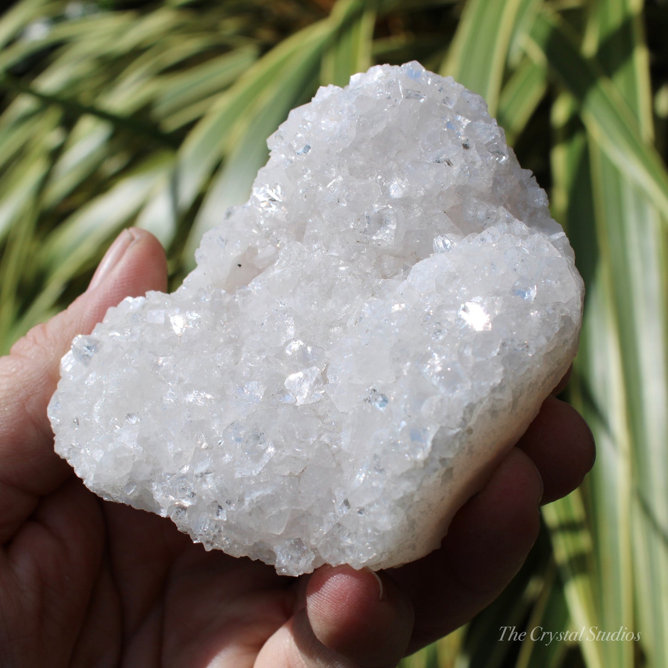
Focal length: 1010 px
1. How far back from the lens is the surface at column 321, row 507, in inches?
I'd say 7.2 inches.
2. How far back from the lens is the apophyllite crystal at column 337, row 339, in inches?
I'd say 7.5 inches.
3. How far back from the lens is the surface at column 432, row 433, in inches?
I'd say 6.8 inches.
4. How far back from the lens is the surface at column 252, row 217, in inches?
I'd say 8.1 inches.
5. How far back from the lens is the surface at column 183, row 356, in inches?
I'd say 7.7 inches.
